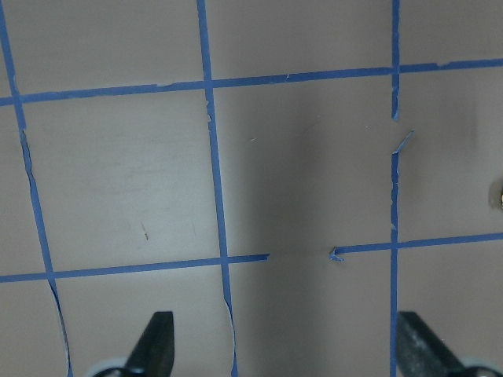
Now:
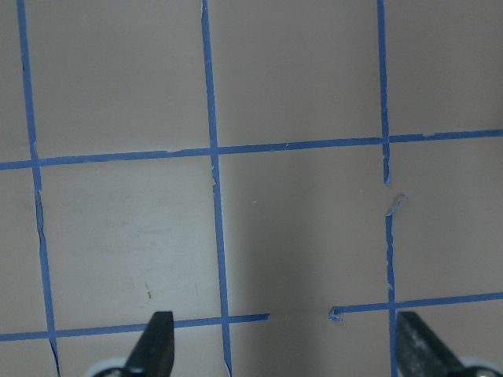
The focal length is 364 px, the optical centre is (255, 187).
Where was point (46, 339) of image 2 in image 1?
[45, 280]
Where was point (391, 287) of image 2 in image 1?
[394, 228]
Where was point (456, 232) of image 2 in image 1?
[465, 170]
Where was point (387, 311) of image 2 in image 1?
[388, 251]
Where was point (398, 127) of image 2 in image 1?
[409, 55]
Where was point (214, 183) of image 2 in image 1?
[209, 119]
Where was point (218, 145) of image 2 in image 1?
[213, 78]
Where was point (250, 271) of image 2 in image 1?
[249, 212]
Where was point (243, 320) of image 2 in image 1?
[242, 260]
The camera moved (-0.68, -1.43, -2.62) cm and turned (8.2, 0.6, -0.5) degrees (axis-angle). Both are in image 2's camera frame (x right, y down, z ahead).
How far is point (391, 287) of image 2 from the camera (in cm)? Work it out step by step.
Match in image 1: (394, 228)
Lens distortion: small
Corrected for the turn = (394, 228) rotated by (-8.2, -0.6, 0.5) degrees = (393, 283)
Parallax in y = 283 − 287 = -4 px, too small to triangulate
Depth by eye ≈ 52.7 cm
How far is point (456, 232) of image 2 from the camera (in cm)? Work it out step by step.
Match in image 1: (465, 170)
Lens distortion: small
Corrected for the turn = (465, 170) rotated by (-8.2, -0.6, 0.5) degrees = (461, 224)
Parallax in y = 224 − 232 = -8 px, too small to triangulate
Depth by eye ≈ 52.7 cm
